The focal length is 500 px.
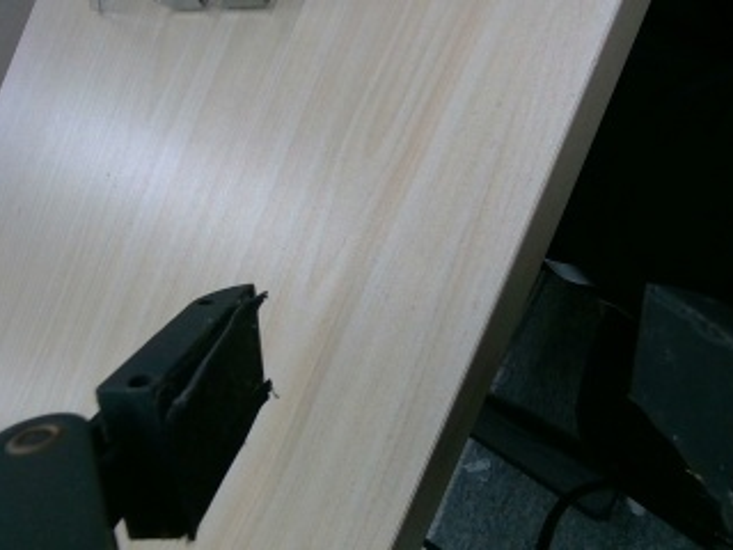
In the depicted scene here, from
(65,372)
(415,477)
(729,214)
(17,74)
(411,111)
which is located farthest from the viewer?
(17,74)

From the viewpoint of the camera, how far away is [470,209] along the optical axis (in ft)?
0.46

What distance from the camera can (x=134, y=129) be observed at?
298mm

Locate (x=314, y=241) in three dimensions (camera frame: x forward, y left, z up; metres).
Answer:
(0.178, 0.018, 0.012)

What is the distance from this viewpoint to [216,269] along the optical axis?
0.692ft

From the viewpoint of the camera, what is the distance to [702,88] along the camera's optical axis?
0.20m

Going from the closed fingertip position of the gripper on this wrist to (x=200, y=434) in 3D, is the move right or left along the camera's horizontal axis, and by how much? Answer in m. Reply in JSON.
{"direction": "left", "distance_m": 0.043}

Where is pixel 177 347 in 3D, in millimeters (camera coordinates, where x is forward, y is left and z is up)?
(76, 28, -11)

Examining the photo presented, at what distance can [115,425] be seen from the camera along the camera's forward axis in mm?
67

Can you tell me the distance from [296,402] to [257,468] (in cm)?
2.7

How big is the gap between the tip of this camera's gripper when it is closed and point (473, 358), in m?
0.02

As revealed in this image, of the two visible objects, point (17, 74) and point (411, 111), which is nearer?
point (411, 111)

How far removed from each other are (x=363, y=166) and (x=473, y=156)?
4.3 centimetres

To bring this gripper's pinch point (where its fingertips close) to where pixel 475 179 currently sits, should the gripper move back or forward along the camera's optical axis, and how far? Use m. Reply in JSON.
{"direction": "forward", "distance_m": 0.029}

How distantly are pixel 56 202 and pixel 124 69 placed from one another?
9.8cm

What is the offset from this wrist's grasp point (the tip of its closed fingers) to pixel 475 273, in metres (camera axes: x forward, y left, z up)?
(0.022, -0.011, 0.008)

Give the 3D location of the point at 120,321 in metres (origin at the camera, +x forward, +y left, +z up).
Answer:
(0.250, 0.118, -0.023)

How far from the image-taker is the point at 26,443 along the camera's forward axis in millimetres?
64

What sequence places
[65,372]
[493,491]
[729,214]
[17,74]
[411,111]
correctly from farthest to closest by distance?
[493,491] > [17,74] > [65,372] > [729,214] > [411,111]

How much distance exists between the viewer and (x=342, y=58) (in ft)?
0.63

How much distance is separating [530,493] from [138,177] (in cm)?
65.6

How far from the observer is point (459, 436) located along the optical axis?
0.437 feet

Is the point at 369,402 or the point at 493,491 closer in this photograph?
the point at 369,402

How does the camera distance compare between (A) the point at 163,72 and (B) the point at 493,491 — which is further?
(B) the point at 493,491

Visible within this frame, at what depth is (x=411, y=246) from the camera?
0.493ft

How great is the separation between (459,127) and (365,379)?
3.20 inches

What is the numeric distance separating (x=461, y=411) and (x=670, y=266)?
0.417ft
